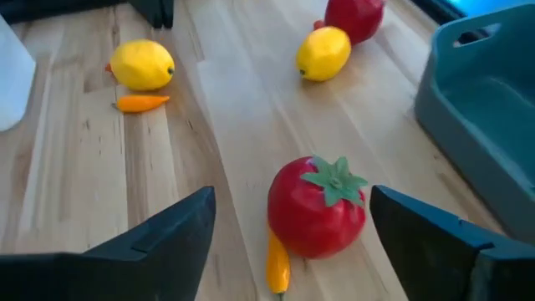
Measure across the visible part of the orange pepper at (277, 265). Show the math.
Physical span ≈ 1.7 cm
Endpoints: (266, 265), (289, 265)
Apparent span = 289 - 266 = 23 px
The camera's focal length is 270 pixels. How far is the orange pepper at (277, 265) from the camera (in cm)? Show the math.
Depth = focal length * physical span / apparent span = 270 * 1.7 / 23 = 20.0 cm
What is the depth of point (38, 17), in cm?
38.7
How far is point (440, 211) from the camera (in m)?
0.081
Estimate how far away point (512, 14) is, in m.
0.243
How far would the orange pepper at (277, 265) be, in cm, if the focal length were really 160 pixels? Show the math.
Depth = focal length * physical span / apparent span = 160 * 1.7 / 23 = 11.8 cm
